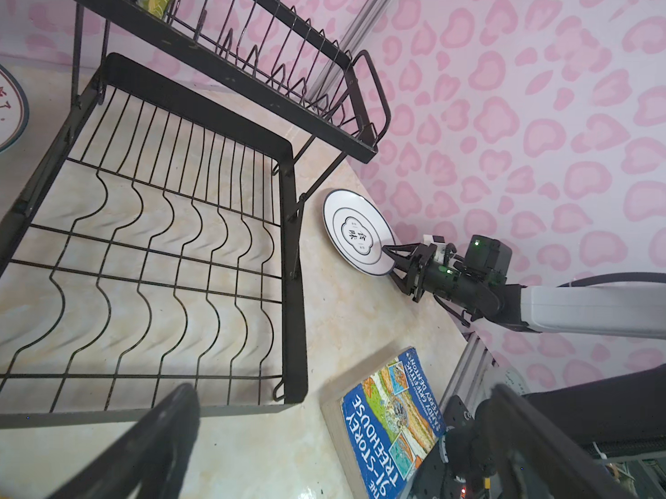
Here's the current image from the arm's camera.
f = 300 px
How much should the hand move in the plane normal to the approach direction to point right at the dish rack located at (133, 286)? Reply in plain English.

In the tool frame, pointing the fingers straight at the dish rack located at (133, 286) calls for a shift of 221 mm left and 113 mm down.

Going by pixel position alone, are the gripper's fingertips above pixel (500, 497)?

Yes.

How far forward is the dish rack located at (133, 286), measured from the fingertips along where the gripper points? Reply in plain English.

About 211 mm, forward only.

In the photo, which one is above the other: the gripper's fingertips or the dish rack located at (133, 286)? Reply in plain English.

In the photo, the dish rack located at (133, 286) is above the gripper's fingertips.

